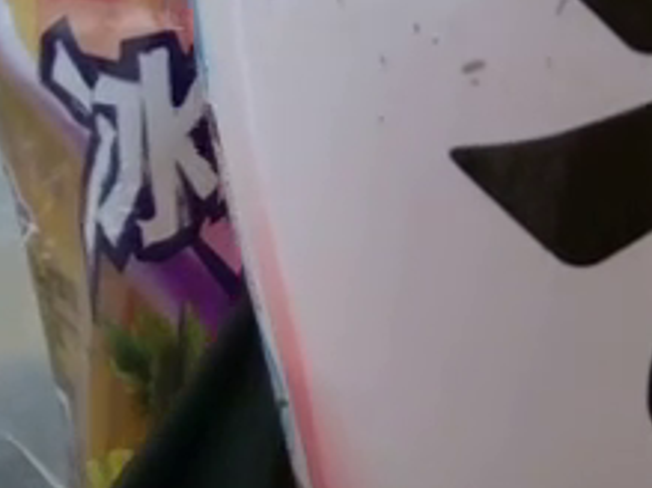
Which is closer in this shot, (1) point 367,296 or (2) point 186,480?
(1) point 367,296

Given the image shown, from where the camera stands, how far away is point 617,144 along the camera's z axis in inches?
2.38

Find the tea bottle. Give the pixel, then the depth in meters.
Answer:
(75,99), 0.135 meters

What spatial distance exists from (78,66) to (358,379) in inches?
2.92

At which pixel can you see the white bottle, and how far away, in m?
(626, 218), 0.062 m

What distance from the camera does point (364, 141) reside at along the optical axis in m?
0.065

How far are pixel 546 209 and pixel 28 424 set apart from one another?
208 millimetres

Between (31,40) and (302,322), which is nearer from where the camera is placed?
(302,322)

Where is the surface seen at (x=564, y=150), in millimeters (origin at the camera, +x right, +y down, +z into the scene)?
(15, -6, 61)

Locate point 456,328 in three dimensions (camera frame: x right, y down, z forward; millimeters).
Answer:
(9, 6, 68)

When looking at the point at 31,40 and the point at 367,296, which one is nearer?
the point at 367,296

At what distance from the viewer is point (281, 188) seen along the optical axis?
71 millimetres

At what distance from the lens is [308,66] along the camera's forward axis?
0.065 metres

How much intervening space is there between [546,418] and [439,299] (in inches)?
0.48

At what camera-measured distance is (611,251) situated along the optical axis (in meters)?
0.063

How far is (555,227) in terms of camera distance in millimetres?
63

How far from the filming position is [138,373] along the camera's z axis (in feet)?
0.505

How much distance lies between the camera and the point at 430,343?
0.069m
